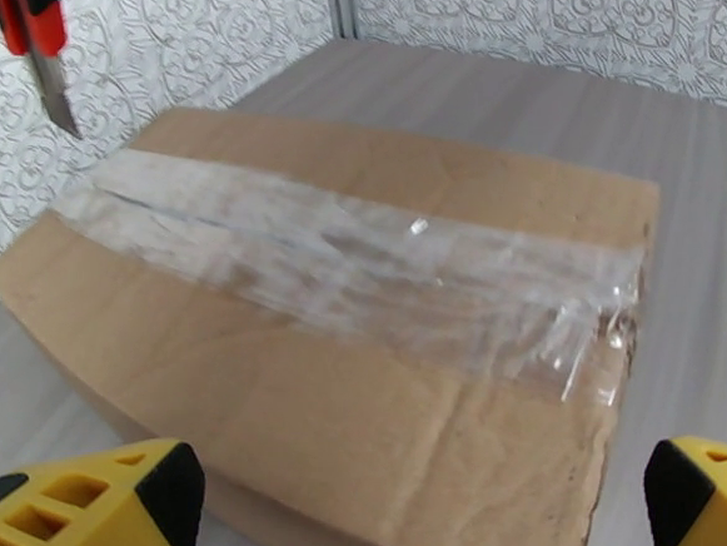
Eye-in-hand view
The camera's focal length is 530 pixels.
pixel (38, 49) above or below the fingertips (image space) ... Above
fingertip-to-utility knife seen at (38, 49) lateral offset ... Left by 13.0 centimetres
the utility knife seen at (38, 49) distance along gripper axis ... 9.2 centimetres
